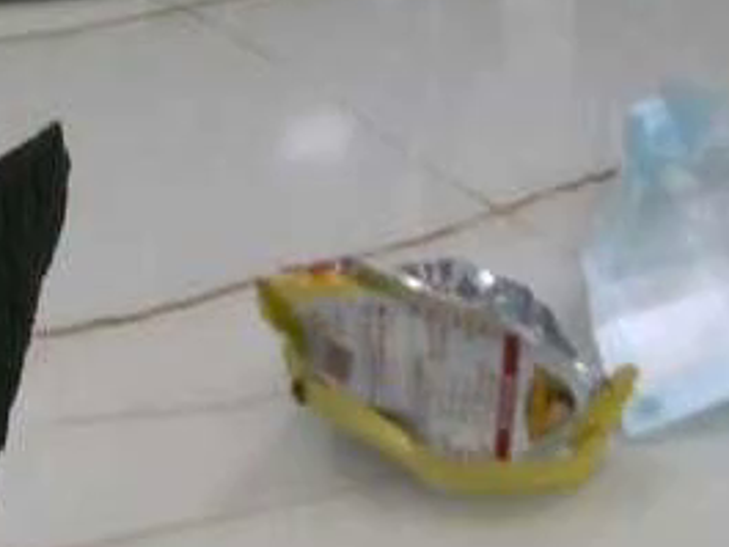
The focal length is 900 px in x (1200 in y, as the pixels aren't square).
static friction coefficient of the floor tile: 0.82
Question: How far away does the yellow foil wrapper at 441,372 sit from the point where this was shot? (in mm) Tell me briefly.
Answer: That's 260 millimetres.

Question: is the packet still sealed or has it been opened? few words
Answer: opened and crumpled

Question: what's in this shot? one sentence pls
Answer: A crumpled yellow foil packet lies on a pale tiled floor next to a light blue item, with a black piece at the left edge.

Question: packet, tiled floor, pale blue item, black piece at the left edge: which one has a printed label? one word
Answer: packet

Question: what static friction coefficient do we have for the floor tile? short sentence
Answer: The floor tile's static friction coefficient is 0.82.

Question: In terms of distance to the camera, which is greater: the point at 182,144 or the point at 518,377? Tell me briefly.
Answer: The point at 182,144 is more distant.

